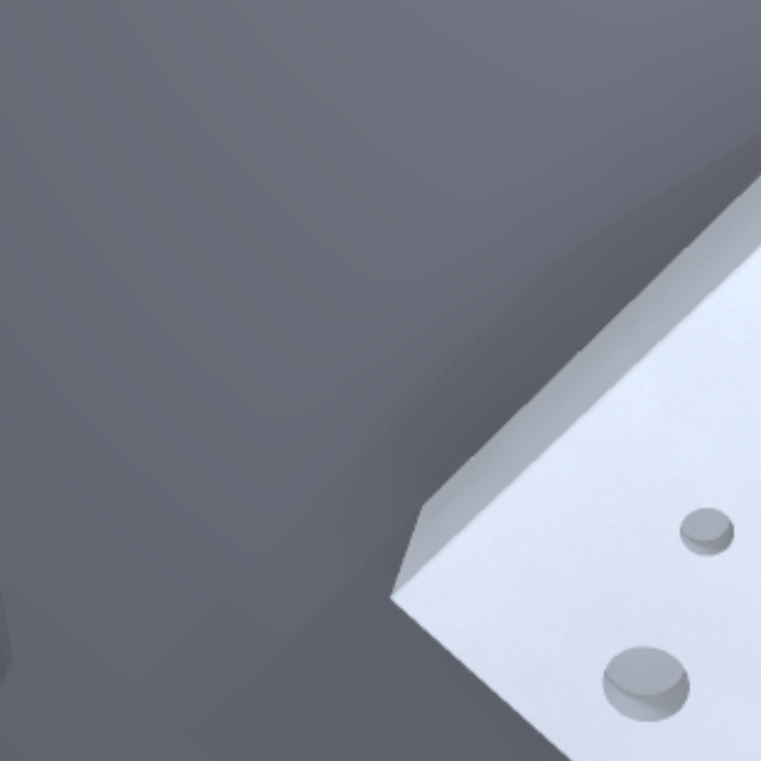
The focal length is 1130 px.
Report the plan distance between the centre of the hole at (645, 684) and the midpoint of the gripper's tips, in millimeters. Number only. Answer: 76
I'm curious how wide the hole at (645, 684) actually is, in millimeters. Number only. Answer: 16
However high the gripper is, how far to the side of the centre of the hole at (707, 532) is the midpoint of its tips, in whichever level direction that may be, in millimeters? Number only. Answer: 53
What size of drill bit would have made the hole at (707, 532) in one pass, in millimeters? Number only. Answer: 9
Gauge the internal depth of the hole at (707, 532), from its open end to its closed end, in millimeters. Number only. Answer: 6
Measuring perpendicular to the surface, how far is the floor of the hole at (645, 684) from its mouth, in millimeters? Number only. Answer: 9
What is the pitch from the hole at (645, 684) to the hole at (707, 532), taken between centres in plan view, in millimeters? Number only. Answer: 33
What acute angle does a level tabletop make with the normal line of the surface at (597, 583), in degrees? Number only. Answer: 90
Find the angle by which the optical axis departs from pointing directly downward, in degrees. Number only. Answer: 21
